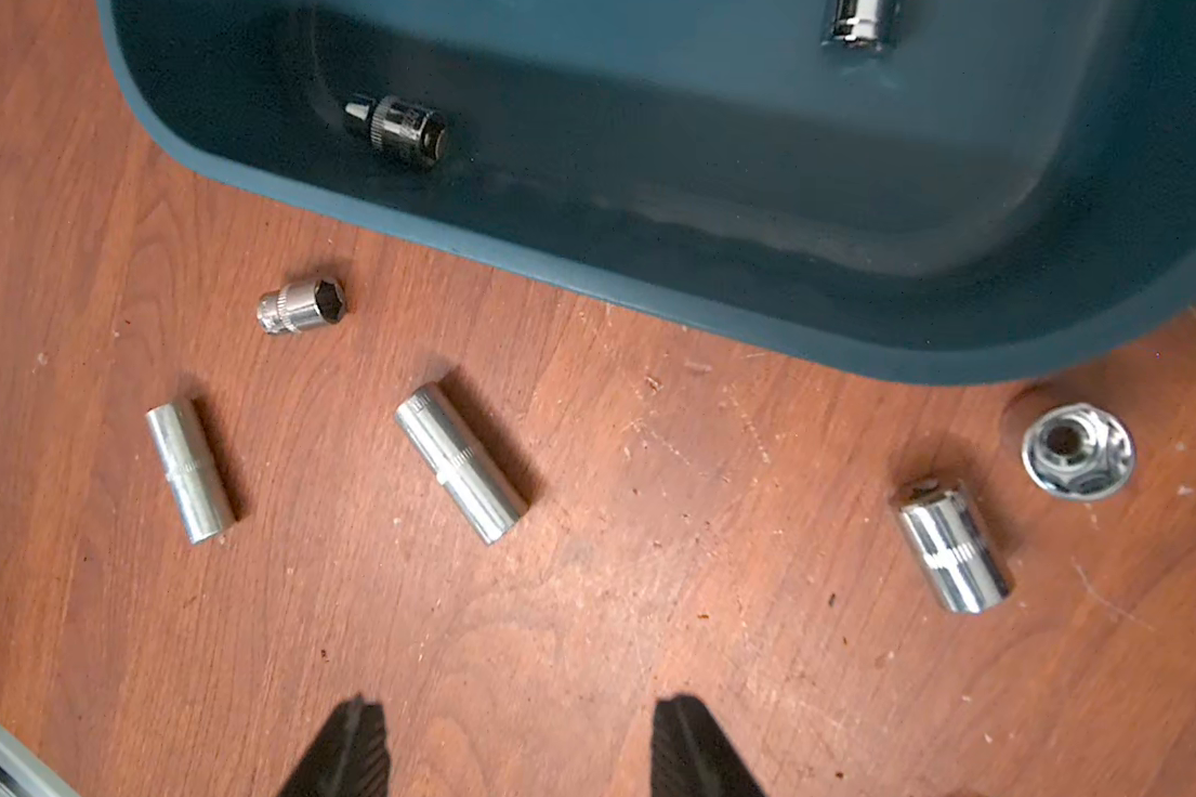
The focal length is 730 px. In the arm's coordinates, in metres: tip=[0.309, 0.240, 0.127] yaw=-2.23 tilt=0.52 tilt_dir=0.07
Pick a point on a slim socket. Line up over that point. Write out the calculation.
Slim socket: at (179, 433)
Where the gripper would land: (686, 496)
Gap right in the picture ≈ -0.178 m
Gap up in the picture ≈ 0.003 m
Picture right, in the arm's axes = (cos(yaw), sin(yaw)) = (cos(-2.23), sin(-2.23)) = (-0.612, -0.790)
Picture up, in the arm's axes = (-sin(yaw), cos(yaw)) = (0.790, -0.612)
Move = gap right × picture right + gap up × picture up = -0.178 × (-0.612, -0.790) + 0.003 × (0.790, -0.612) = (0.111, 0.139) m
New position = tip + move = (0.309, 0.240) + (0.111, 0.139) = (0.420, 0.379) m
Distance to move = √(0.111² + 0.139²) = 0.178 m
Lined up before the move (within 0.02 m)? 0.178 ≥ 0.02, so no
